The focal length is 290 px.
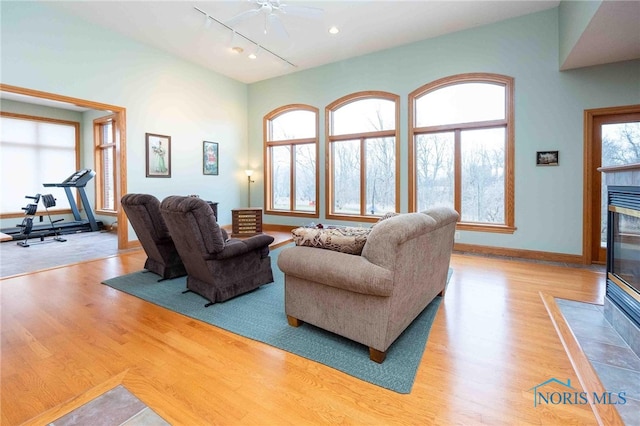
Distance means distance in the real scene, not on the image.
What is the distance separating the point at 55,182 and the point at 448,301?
32.4 ft

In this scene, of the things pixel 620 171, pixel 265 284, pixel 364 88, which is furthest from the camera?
pixel 364 88

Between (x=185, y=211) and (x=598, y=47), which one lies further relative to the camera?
(x=598, y=47)

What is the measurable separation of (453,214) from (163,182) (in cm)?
539

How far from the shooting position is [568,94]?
4.21 m

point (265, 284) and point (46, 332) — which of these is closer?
point (46, 332)

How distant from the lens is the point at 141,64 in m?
5.32

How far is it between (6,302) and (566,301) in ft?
18.3

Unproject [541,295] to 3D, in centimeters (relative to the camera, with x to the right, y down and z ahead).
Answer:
(232, 87, 308)

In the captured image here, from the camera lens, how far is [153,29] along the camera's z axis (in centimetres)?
485

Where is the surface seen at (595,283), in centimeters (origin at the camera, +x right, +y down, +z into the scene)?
(322, 82, 343)

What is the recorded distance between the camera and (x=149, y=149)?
5551 millimetres

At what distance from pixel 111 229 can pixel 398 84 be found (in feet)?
24.7

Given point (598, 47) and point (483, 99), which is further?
point (483, 99)

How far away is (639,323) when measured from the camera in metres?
2.00

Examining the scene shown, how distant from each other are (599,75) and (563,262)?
8.69ft

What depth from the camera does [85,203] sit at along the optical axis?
7.14 meters

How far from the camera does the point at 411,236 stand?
1.89 m

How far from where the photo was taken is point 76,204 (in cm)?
792

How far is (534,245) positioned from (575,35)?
2821 millimetres

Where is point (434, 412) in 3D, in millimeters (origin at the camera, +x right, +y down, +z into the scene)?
(589, 1027, 1510)

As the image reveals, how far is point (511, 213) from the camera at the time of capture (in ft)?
15.3

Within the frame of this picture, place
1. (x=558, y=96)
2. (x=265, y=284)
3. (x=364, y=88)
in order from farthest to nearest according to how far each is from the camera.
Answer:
(x=364, y=88), (x=558, y=96), (x=265, y=284)
